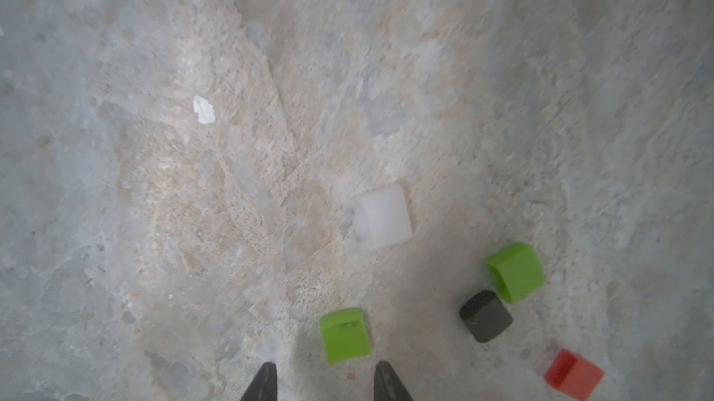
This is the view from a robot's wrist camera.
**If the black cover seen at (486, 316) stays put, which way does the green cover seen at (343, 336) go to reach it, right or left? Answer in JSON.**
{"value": "right"}

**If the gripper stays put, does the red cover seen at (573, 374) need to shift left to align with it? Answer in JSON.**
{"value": true}

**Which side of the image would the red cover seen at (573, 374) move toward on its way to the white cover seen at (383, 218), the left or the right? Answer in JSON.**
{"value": "left"}

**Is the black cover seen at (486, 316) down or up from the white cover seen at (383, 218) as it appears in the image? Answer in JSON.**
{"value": "down"}

